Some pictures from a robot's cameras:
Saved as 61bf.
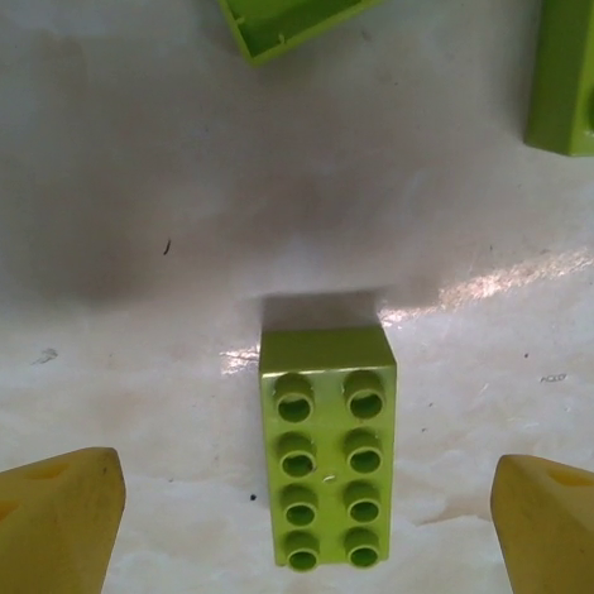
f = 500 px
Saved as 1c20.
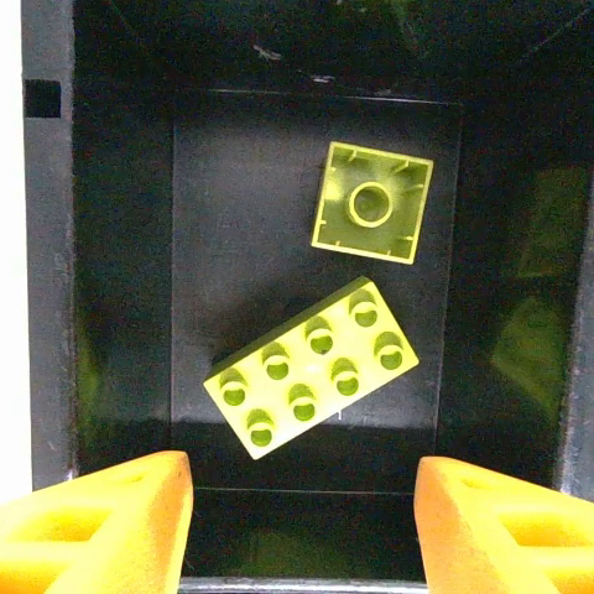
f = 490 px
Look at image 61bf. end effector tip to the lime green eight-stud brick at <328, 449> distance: 3 cm
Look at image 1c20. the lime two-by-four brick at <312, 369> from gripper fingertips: 6 cm
